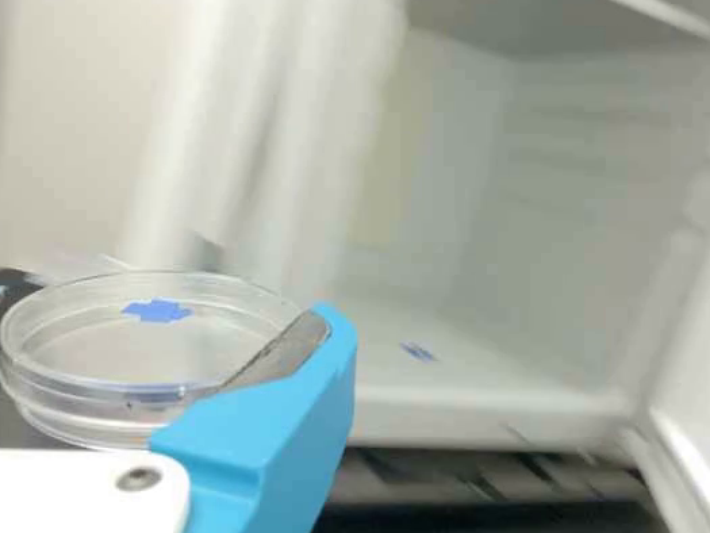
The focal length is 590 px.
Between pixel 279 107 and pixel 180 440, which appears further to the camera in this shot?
pixel 279 107

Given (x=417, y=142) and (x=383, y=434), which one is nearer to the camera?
(x=383, y=434)

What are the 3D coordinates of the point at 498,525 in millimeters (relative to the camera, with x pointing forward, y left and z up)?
(394, -93, -170)

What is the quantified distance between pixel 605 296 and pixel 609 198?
3.38 inches

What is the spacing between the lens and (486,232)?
670mm

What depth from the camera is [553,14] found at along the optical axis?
49.0cm

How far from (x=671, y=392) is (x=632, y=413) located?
3.5 centimetres

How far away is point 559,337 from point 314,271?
288 millimetres

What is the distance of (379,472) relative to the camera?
1.287 ft

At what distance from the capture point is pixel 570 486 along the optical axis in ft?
1.424

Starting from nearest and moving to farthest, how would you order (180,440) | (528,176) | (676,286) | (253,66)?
(180,440), (253,66), (676,286), (528,176)

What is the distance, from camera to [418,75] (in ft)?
2.099

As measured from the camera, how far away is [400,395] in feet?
1.281

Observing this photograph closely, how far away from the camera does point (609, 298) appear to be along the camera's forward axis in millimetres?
500

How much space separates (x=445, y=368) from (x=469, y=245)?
0.267 m

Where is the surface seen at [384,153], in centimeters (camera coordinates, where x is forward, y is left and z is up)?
(65.2, -3.3, 12.5)

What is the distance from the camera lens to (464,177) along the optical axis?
0.682 meters

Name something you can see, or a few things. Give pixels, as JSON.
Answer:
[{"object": "petri dish", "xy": [96, 406]}]
